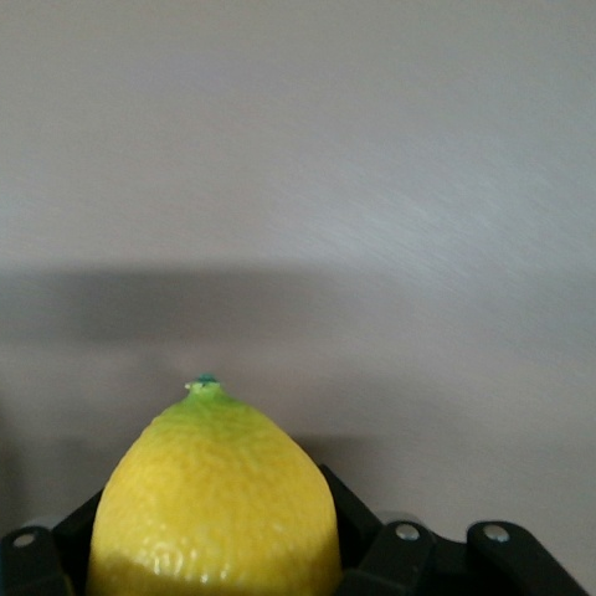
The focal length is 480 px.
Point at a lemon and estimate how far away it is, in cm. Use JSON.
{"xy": [216, 505], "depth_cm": 10.0}
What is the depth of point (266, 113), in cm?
17.8
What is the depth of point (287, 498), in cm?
10.5
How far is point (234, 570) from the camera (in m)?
0.093
